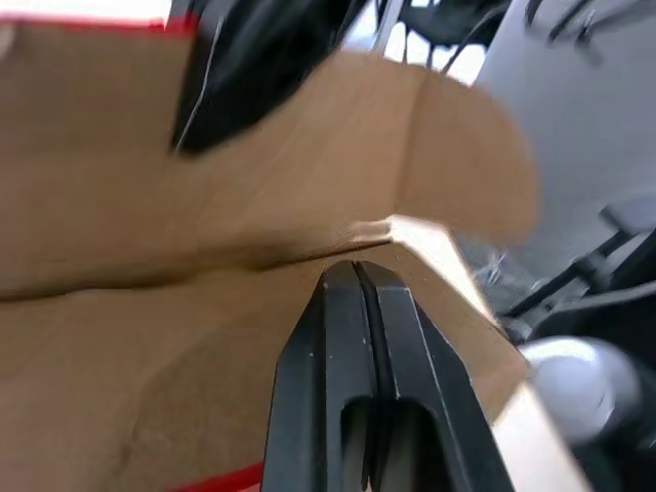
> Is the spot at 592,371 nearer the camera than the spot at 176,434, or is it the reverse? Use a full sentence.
Comparing the spot at 592,371 and the spot at 176,434, the smaller distance from the camera belongs to the spot at 176,434.
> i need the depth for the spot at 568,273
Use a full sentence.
In camera coordinates, the spot at 568,273 has a depth of 31.1 inches.
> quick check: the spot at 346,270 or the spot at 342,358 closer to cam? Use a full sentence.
Of the spot at 346,270 and the spot at 342,358, the one in front from the camera's view is the spot at 342,358.
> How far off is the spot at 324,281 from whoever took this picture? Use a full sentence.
The spot at 324,281 is at a depth of 3.1 inches.
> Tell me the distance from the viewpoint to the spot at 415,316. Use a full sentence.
Looking through the camera, the spot at 415,316 is about 2.7 inches away.
